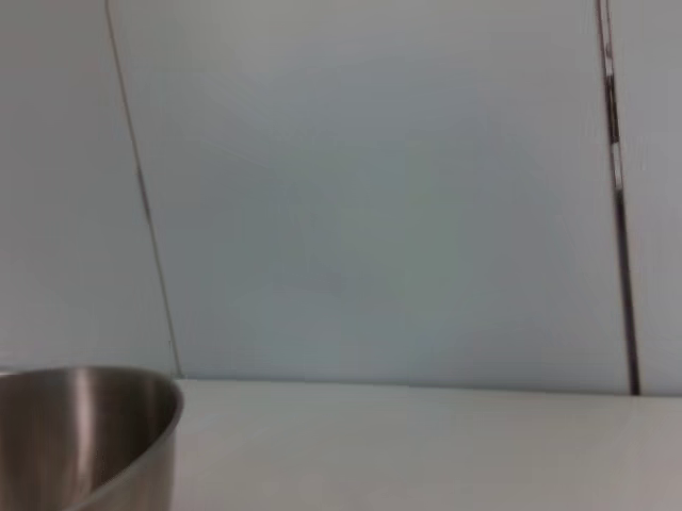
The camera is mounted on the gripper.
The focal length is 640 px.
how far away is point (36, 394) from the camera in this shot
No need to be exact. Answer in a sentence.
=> Point (36, 394) is at a depth of 14 in.
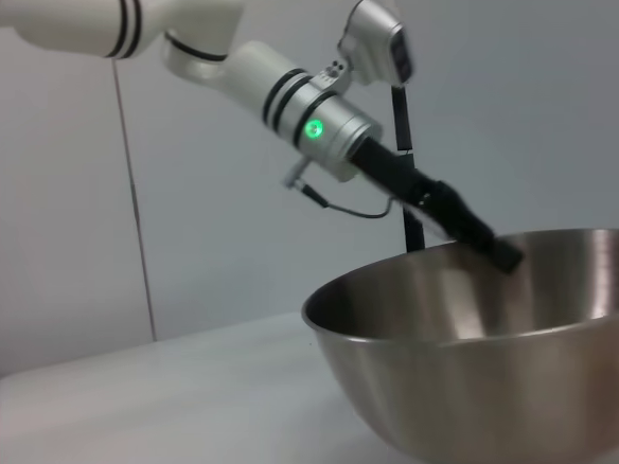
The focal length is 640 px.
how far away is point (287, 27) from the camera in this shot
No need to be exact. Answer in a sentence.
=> Point (287, 27) is at a depth of 35 in.
